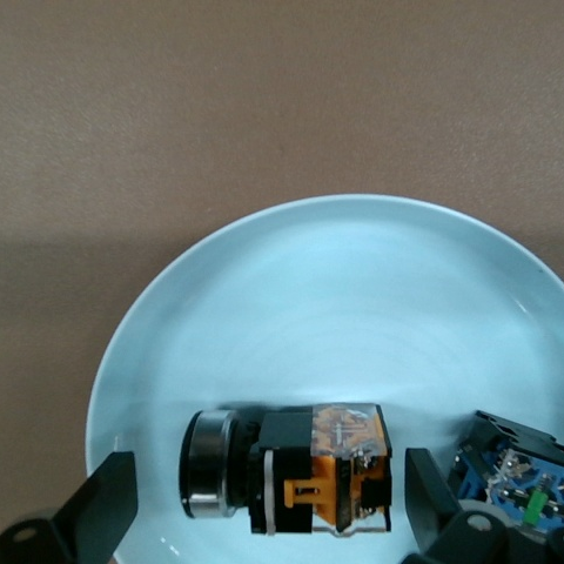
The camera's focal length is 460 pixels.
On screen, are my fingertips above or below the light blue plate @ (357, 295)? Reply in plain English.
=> In the image, the fingertips are below the light blue plate @ (357, 295).
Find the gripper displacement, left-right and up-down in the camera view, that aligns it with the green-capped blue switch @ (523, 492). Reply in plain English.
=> Lining up the fingers on the green-capped blue switch @ (523, 492) means moving them 0.082 m to the right and 0.003 m down.
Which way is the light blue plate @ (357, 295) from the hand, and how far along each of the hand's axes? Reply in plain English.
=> Relative to the gripper's fingertips, the light blue plate @ (357, 295) is positioned 0.030 m to the right, 0.059 m up and 0.005 m forward.
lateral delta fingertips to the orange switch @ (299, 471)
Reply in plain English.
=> For the fingers to line up with the orange switch @ (299, 471), the hand should shift 0.009 m to the right.
